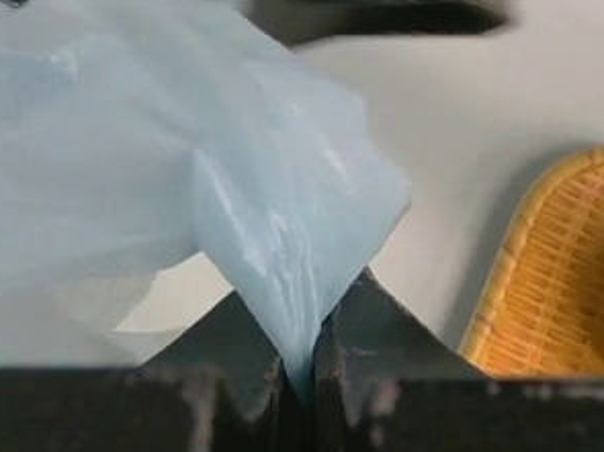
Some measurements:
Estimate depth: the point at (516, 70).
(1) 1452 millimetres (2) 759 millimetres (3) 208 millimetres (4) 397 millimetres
4
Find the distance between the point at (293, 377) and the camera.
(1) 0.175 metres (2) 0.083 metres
2
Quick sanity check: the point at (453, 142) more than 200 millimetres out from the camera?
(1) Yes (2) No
1
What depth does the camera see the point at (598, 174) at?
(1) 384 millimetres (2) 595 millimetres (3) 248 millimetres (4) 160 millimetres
1
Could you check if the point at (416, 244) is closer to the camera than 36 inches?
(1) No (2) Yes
2
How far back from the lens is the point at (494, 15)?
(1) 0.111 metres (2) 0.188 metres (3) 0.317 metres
2
